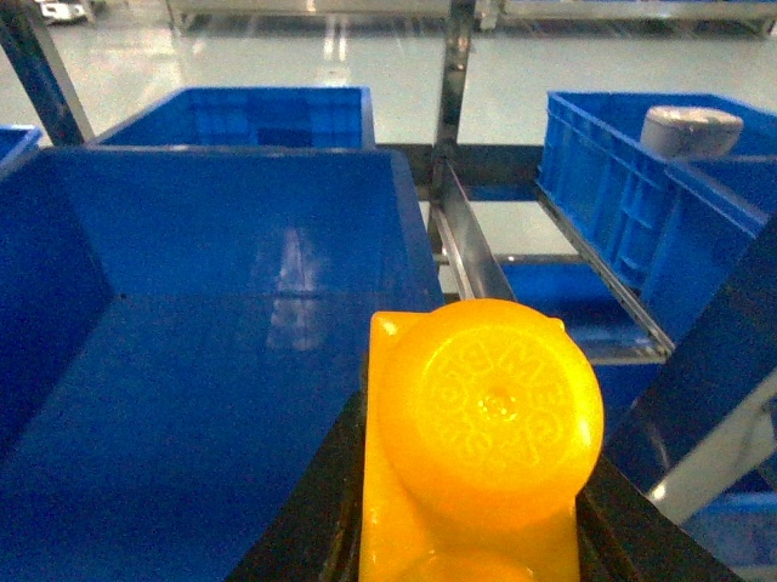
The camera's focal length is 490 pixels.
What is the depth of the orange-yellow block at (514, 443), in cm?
6.6
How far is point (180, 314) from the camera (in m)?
0.530
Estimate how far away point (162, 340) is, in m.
0.498
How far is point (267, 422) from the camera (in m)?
0.424
